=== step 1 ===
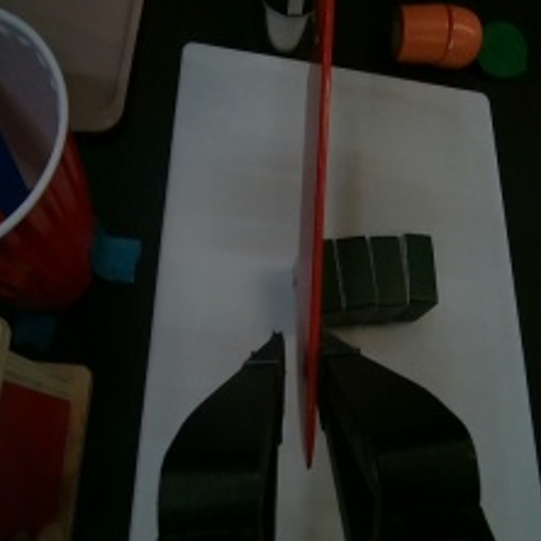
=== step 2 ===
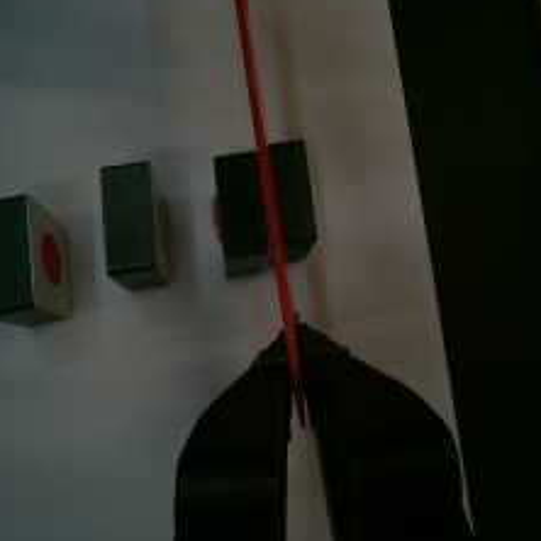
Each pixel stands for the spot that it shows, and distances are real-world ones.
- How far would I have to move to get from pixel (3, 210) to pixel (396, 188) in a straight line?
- 18.1 cm
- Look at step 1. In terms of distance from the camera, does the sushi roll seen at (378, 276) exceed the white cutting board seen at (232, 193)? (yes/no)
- no
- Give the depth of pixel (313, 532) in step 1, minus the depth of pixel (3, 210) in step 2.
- 6.3 cm
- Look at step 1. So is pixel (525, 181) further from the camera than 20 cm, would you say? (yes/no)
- yes
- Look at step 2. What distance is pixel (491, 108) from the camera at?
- 21.7 cm
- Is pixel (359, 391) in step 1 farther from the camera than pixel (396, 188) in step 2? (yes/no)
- no
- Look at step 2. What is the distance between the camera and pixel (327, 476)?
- 10.9 cm
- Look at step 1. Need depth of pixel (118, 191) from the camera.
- 27.8 cm
